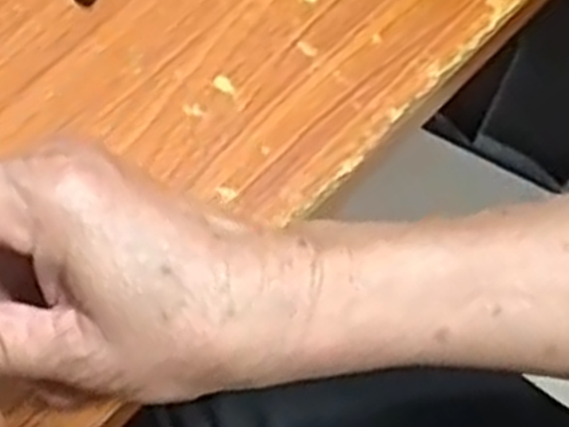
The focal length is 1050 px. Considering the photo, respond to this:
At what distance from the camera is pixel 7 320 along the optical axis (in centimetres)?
29.4

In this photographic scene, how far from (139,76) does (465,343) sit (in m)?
0.19

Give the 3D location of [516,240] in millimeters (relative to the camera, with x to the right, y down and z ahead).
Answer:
(66, 8, 320)

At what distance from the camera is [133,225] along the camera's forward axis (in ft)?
0.93

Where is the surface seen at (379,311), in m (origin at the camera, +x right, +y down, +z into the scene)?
(0.026, 0.028, 0.308)

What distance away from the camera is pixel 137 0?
45.5 centimetres

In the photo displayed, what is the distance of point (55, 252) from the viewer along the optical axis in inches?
11.07

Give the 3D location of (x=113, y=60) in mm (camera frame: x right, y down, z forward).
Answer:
(-72, -64, 440)

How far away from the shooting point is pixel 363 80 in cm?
44.3

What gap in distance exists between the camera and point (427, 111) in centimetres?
44.0

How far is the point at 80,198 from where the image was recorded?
279mm

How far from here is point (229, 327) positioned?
0.960ft

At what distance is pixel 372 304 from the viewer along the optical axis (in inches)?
12.12

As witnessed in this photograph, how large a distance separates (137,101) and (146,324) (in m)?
0.17

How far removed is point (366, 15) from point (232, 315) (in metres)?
0.20

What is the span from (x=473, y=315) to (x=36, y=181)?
0.425ft

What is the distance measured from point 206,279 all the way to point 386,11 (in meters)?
0.20
